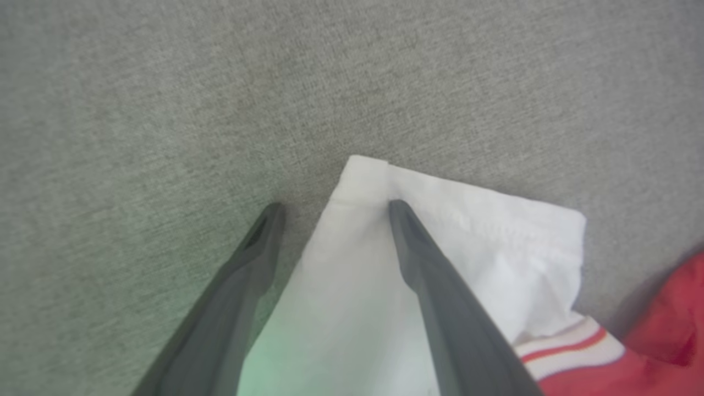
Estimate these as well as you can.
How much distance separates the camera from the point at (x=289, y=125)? 4 inches.
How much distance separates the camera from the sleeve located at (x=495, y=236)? 4 inches.
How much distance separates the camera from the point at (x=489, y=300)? 4 inches.
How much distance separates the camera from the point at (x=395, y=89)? 4 inches.
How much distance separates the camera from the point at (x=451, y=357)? 2 inches.
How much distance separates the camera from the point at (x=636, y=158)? 5 inches.
